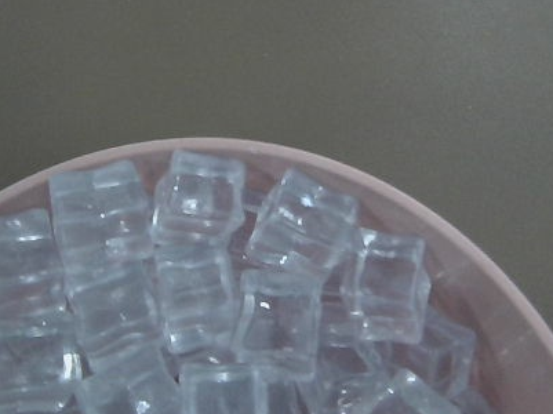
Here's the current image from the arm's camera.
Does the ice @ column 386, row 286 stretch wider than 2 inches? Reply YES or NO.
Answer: NO
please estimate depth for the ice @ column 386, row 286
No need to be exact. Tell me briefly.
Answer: Roughly 7 inches from the viewpoint.
